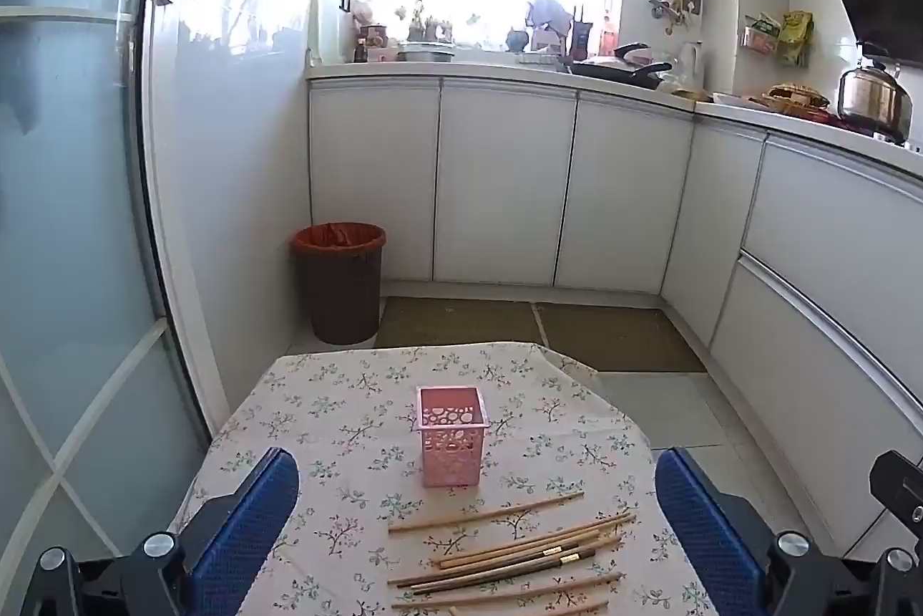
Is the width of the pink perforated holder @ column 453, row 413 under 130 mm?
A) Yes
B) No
A) Yes

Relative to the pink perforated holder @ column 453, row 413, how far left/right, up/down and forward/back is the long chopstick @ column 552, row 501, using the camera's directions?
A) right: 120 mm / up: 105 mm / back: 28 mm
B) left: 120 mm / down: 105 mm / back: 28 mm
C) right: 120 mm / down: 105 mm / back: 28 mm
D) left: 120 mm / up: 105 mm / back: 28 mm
C) right: 120 mm / down: 105 mm / back: 28 mm

